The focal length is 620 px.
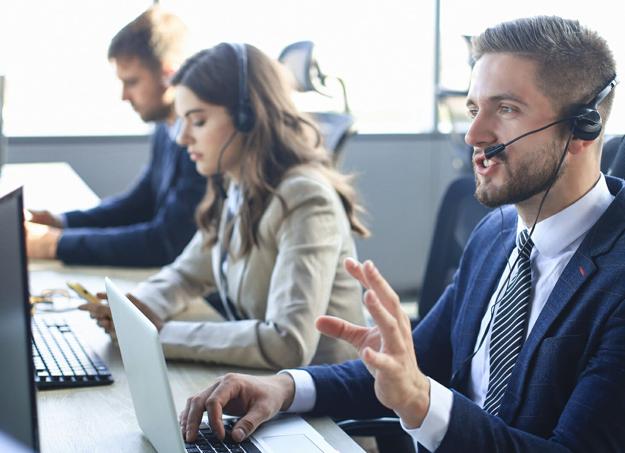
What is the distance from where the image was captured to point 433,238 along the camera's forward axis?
1.61 metres

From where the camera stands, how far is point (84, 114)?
3.39 metres

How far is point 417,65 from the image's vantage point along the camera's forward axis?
396 cm

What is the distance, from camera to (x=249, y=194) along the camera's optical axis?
1438 mm

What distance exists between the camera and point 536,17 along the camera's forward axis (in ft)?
3.03

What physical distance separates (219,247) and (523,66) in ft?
2.90

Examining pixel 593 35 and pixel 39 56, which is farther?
pixel 39 56

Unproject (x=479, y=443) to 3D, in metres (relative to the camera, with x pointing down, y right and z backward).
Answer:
(0.26, 0.20, -0.74)

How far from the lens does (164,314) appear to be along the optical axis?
1.46 m

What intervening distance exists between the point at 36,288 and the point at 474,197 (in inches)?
45.1

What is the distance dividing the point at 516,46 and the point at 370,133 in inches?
114

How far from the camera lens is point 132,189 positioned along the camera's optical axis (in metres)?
2.51

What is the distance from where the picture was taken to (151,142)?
10.6 feet

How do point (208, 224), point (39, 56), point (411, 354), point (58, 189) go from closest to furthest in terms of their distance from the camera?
point (411, 354), point (208, 224), point (58, 189), point (39, 56)

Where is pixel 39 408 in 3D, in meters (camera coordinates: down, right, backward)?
(0.28, -0.41, -0.95)

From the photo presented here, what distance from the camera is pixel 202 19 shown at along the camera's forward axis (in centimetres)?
342

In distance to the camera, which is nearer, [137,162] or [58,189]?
[58,189]

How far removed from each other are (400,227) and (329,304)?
101 inches

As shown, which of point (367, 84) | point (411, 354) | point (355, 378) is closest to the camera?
point (411, 354)

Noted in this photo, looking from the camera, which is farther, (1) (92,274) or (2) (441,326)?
(1) (92,274)

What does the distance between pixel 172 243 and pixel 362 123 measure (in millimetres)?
2125

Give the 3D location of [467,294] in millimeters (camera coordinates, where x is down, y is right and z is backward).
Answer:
(117, 265, -1070)

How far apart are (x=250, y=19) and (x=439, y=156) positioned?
141 centimetres
